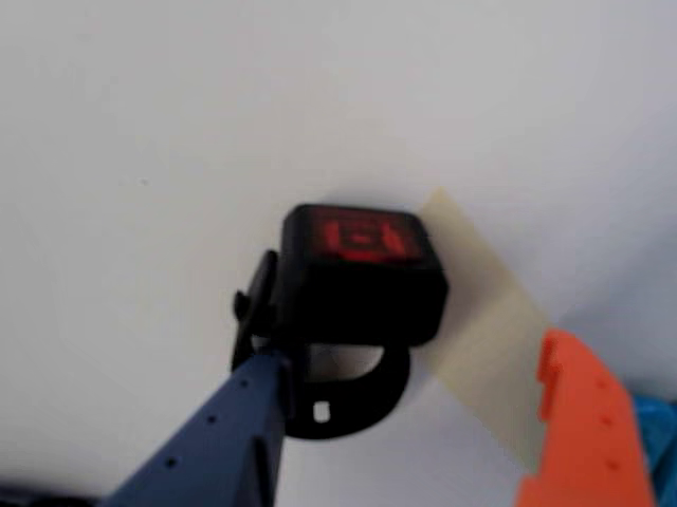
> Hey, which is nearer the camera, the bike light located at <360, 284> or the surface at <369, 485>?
the bike light located at <360, 284>
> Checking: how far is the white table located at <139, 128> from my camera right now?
0.182 metres
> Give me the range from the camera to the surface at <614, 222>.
0.197 metres
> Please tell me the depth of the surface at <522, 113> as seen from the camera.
0.186 metres
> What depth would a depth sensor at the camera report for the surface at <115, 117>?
0.181 metres
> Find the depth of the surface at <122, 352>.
0.204 metres
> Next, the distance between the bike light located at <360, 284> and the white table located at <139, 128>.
0.056 metres
